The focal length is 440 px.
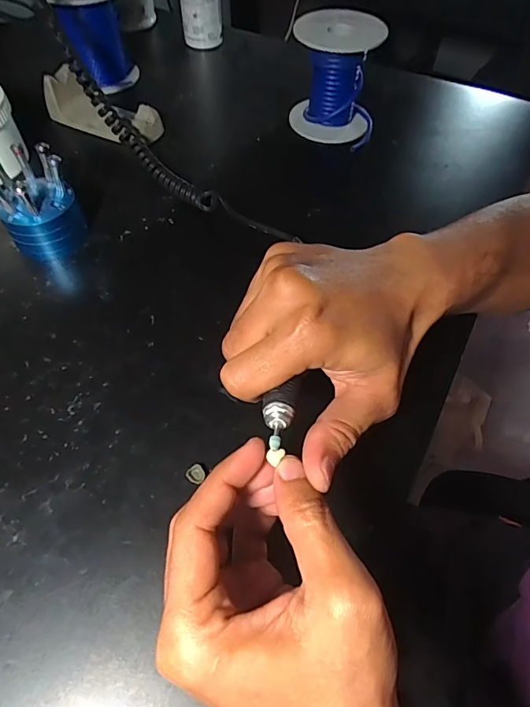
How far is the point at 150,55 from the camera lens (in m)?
0.57

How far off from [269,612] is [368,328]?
0.429ft

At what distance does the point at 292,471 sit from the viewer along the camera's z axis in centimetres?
19.5

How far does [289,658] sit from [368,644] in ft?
0.09

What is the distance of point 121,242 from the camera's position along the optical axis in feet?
1.23

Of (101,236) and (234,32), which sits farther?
(234,32)

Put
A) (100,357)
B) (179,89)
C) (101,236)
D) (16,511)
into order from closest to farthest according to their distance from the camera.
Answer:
1. (16,511)
2. (100,357)
3. (101,236)
4. (179,89)

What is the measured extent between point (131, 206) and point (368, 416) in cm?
30.0

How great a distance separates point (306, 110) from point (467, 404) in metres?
0.73

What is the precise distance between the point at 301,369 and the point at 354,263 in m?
0.07

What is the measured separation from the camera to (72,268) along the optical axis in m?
0.36

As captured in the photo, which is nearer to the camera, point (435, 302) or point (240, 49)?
point (435, 302)

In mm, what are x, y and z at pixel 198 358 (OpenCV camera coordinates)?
(-48, 4, 313)

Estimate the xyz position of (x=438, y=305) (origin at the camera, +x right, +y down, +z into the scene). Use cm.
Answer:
(9.7, -2.7, 24.7)

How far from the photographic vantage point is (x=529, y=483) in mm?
661

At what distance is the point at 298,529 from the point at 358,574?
0.091 feet

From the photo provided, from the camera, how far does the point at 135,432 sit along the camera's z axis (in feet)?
0.91

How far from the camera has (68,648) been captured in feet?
0.71

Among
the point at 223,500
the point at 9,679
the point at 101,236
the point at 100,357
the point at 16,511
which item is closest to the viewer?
the point at 223,500

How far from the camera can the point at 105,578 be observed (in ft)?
0.76

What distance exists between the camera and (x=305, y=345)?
0.661ft

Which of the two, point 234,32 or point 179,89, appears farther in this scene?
point 234,32

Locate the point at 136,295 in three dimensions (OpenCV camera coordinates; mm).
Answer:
(-99, -45, 341)
